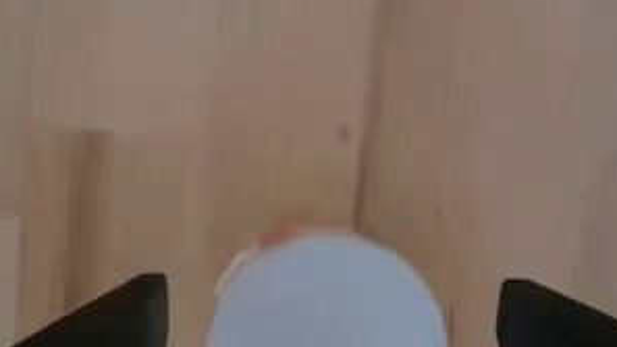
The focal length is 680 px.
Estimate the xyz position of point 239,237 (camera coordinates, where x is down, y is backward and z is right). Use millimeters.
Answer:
(18, -188, -19)

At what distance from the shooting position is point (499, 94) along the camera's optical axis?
0.631 ft

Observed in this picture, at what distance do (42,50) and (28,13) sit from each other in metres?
0.011

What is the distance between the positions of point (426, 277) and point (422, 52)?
0.208ft

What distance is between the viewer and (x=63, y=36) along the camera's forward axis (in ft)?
0.602

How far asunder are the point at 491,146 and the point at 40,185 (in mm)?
127

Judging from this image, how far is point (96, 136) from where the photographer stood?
0.185 meters

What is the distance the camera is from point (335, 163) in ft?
0.623

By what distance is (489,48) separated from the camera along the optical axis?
0.629 feet

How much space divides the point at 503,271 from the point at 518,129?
4.0 cm

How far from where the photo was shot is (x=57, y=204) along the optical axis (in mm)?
185

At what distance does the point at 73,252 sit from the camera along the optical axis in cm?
18.5

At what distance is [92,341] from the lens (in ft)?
0.259

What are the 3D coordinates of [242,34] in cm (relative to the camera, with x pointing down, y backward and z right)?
(-3.8, -18.7, -1.9)

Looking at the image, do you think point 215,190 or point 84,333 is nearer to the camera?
point 84,333

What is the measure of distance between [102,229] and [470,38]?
0.380 feet

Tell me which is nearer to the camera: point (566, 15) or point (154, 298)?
point (154, 298)

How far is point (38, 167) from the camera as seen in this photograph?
0.184 meters

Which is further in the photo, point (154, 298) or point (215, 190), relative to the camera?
point (215, 190)

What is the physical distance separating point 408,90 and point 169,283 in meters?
0.086

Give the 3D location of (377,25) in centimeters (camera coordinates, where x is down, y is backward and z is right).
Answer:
(-4.1, -19.0, 1.9)
